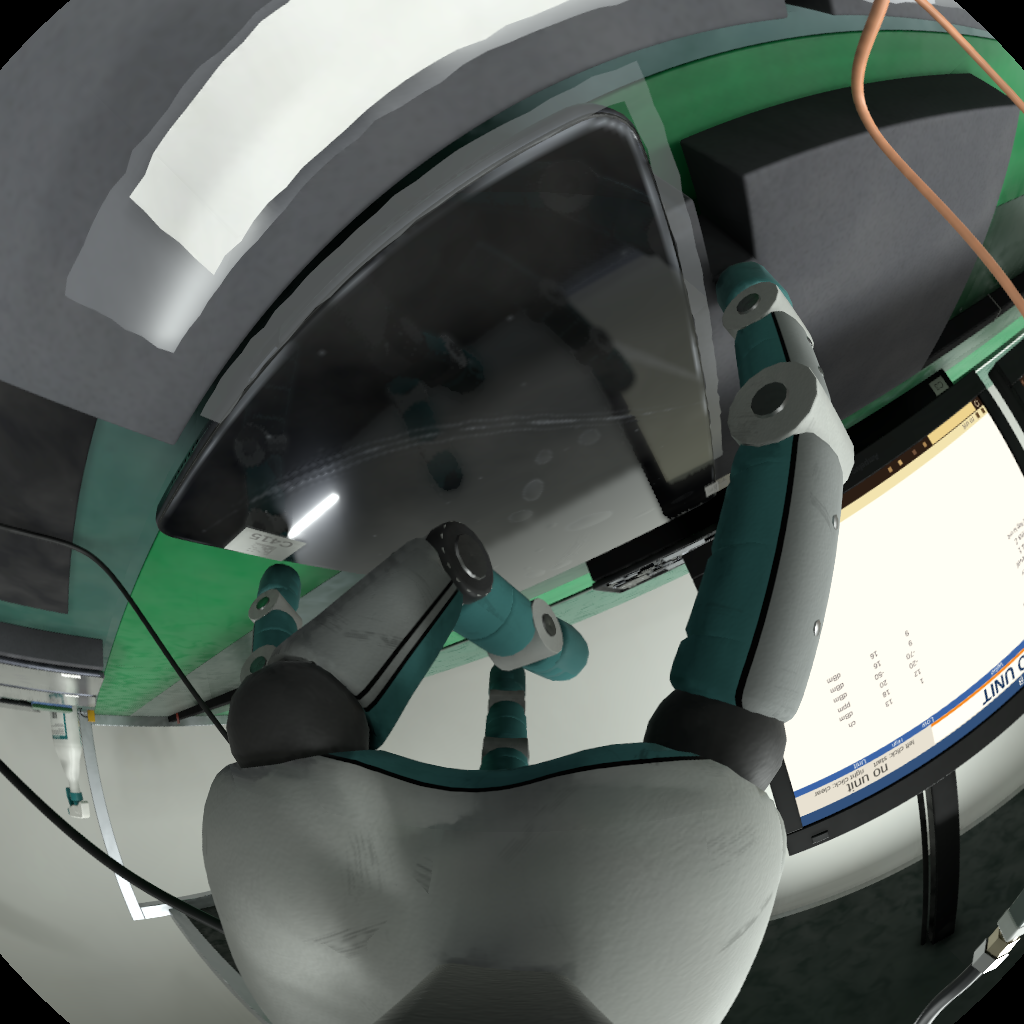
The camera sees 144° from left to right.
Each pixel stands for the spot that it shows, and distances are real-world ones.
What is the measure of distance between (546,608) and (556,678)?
0.025m

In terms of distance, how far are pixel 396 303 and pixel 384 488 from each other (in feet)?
0.216

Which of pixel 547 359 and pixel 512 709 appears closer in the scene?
pixel 547 359

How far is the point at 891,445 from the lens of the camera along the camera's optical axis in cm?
21.5

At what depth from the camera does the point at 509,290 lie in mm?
72

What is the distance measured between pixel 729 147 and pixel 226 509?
171 millimetres

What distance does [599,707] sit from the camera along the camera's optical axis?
177.1cm

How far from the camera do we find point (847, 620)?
0.709 ft

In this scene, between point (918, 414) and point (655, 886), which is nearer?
point (655, 886)

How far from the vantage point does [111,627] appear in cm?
21.4

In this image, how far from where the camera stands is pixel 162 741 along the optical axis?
4.122ft

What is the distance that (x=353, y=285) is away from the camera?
6.0 cm

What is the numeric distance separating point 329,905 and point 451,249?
0.090m

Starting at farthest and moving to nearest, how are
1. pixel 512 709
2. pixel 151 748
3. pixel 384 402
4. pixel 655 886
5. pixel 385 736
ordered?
1. pixel 151 748
2. pixel 512 709
3. pixel 384 402
4. pixel 385 736
5. pixel 655 886

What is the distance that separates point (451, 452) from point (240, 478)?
61mm

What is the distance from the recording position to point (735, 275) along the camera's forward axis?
0.078m

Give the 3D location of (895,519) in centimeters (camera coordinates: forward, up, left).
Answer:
(20.8, -0.6, -28.5)

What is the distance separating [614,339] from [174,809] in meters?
2.442

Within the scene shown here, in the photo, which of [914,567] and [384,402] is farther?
[914,567]

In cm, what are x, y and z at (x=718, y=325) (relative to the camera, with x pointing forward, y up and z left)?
(10.7, 5.8, -6.5)

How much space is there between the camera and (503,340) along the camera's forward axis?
0.276ft

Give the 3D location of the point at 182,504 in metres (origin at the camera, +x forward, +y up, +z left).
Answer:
(0.091, 0.002, 0.095)

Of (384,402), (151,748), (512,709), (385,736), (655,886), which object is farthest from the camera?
(151,748)
